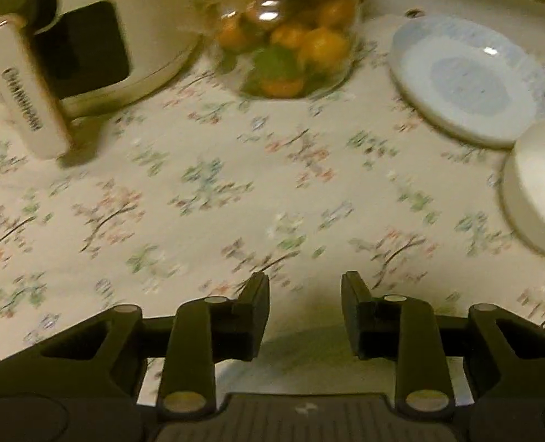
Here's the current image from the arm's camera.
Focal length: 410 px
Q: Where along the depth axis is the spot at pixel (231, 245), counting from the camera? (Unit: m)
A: 0.263
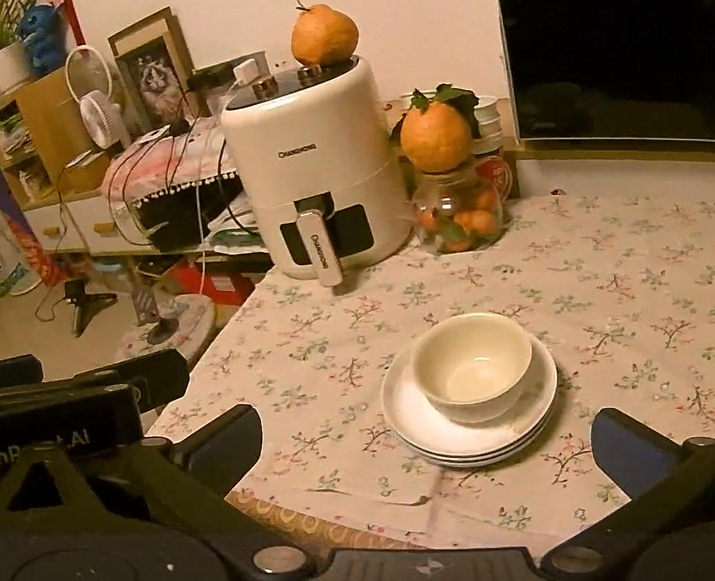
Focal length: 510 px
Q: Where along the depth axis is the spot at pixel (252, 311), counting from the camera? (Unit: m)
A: 0.769
